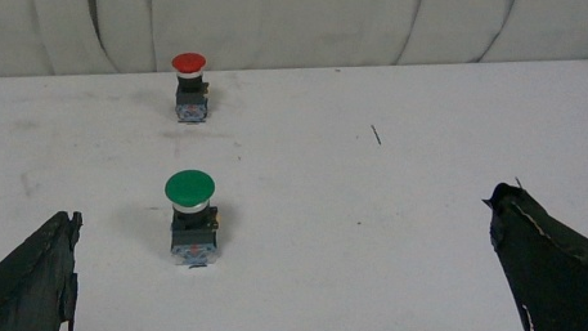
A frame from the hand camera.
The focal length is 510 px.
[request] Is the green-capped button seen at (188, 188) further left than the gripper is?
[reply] yes
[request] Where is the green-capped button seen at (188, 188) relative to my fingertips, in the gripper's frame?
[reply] left by 3.4cm / down by 18.4cm / forward by 22.7cm
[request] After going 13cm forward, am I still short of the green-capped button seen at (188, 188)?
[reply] yes
